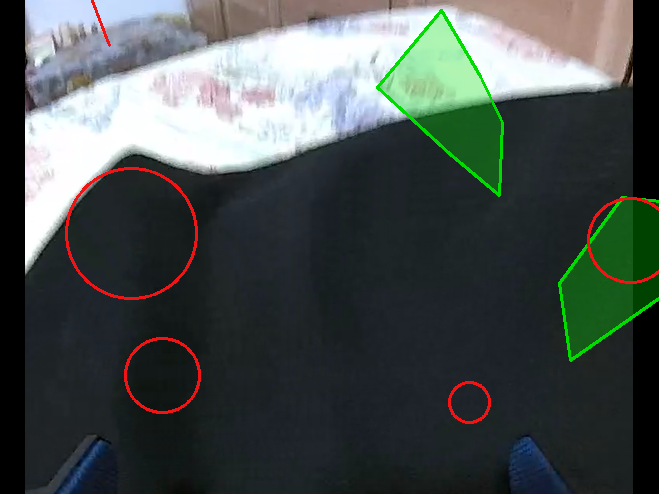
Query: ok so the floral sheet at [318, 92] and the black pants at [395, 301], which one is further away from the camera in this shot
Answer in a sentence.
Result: The floral sheet is farther.
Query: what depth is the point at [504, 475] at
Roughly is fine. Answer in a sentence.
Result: The point at [504, 475] sits about 136mm away.
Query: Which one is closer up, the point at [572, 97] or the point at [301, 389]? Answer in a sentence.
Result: The point at [301, 389] is closest.
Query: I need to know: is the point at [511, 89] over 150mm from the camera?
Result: yes
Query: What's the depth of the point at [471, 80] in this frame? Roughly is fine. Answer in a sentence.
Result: It's about 386mm away.
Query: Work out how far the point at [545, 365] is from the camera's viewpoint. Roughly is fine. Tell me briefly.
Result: 163mm from the camera.
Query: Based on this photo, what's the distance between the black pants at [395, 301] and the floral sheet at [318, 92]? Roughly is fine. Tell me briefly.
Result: roughly 228mm
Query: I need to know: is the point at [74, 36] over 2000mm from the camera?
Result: no
